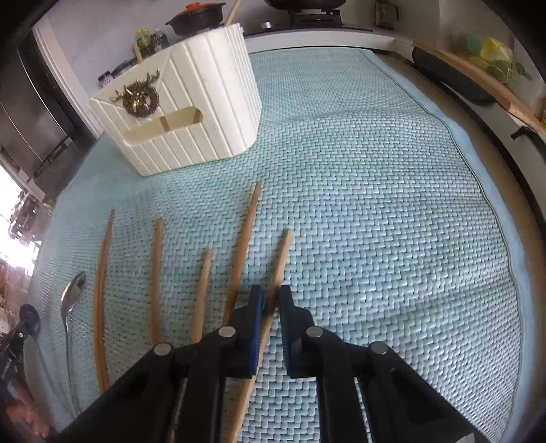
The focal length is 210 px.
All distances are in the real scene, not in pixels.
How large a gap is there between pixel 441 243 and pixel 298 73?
35.5cm

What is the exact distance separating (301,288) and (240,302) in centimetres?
3.9

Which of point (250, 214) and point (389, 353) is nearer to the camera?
point (389, 353)

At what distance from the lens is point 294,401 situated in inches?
3.63

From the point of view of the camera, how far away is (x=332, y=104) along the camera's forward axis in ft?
0.718

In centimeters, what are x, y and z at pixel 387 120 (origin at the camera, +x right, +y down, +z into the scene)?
(13.2, -13.0, 18.3)

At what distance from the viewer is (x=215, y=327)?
12.0 centimetres

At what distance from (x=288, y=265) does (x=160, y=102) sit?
16.5cm

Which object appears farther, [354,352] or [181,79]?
[181,79]

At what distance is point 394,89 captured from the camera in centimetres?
23.0

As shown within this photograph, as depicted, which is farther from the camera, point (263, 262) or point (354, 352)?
point (263, 262)

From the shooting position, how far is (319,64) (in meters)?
0.307

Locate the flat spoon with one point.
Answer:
(70,299)

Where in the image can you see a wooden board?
(478,77)

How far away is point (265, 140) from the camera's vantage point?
0.199 m

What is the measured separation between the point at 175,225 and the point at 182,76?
123mm

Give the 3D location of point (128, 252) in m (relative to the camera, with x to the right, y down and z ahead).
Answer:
(-0.133, 0.016, 0.165)

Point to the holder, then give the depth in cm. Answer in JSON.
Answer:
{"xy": [191, 111], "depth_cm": 14.4}

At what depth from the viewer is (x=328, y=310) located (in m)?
0.115

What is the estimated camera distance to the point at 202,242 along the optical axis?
0.153 metres
